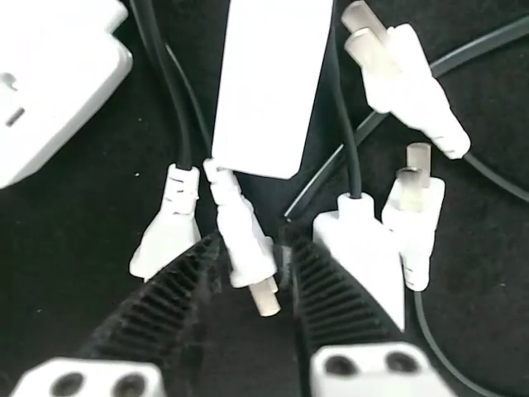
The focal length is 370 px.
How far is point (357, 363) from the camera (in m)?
0.077
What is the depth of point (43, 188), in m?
0.124
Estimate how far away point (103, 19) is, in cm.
9.5
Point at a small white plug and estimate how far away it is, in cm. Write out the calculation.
Pixel: (249, 246)
Edge pixels: (224, 241), (262, 232)
Apparent size = sqrt((262 - 224)^2 + (241 - 232)^2) = 39 px
Physical size ≈ 1.3 cm
Depth = focal length * physical size / apparent size = 370 * 1.3 / 39 = 12.3 cm
